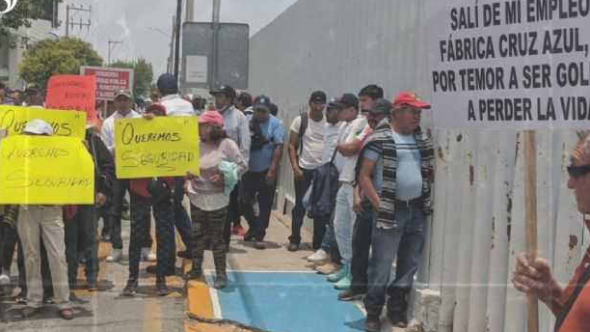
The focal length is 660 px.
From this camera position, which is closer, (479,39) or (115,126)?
(479,39)

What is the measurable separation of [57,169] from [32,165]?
0.59ft

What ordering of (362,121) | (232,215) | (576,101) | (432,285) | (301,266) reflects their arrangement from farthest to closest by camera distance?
(232,215) > (301,266) > (362,121) > (432,285) > (576,101)

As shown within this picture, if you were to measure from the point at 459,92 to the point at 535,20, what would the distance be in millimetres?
454

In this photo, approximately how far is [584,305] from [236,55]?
260 inches

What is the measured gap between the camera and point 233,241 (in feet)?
27.5

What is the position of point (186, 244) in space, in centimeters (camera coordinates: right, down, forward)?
(-117, 85, 718)

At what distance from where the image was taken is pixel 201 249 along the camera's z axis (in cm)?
629

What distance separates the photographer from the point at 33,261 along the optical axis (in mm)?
5211

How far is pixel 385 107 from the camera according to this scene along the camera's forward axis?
5.22 metres

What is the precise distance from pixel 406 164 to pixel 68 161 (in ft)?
8.54

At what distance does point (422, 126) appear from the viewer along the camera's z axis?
5107 mm

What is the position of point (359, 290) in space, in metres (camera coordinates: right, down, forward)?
(0.57, 1.09, 5.82)

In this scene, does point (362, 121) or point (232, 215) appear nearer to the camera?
point (362, 121)

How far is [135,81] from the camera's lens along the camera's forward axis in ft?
44.3

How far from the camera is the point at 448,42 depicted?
9.14ft

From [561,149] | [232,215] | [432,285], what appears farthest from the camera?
[232,215]

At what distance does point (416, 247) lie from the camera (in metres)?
5.00

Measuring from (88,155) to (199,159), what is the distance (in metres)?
0.95

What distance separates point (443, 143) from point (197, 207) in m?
2.51

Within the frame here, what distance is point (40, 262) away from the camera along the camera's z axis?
18.0 feet

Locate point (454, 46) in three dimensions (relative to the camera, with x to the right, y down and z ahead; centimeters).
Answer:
(67, -50, 275)

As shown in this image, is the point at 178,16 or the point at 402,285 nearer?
the point at 402,285
